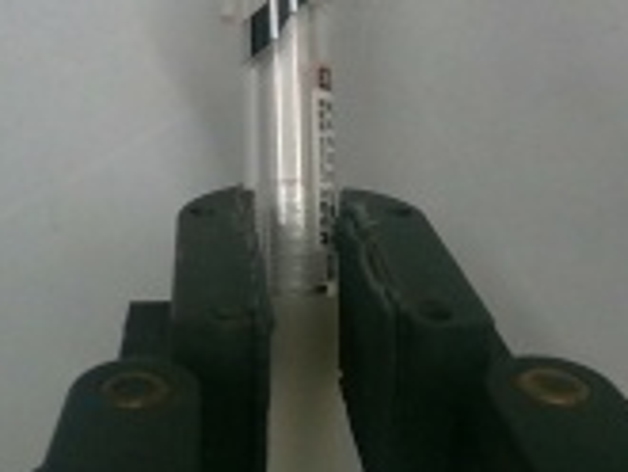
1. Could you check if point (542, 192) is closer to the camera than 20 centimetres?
Yes
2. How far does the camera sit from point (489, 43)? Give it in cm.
Around 12.9 centimetres.
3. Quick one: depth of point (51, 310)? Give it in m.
0.125 metres or so.
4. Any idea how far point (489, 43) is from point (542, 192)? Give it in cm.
Best guess: 2.4 centimetres.
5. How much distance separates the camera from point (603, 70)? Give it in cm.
Roughly 12.9 centimetres from the viewpoint.
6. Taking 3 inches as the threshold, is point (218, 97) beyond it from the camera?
Yes
